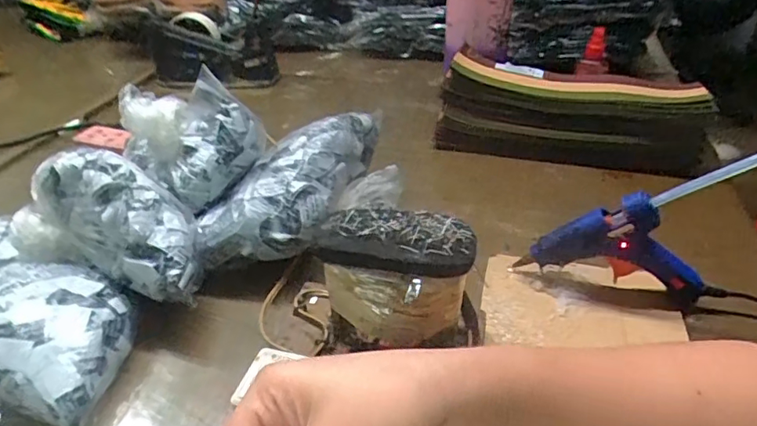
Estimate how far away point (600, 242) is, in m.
0.419
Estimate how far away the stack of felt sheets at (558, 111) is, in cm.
63.4
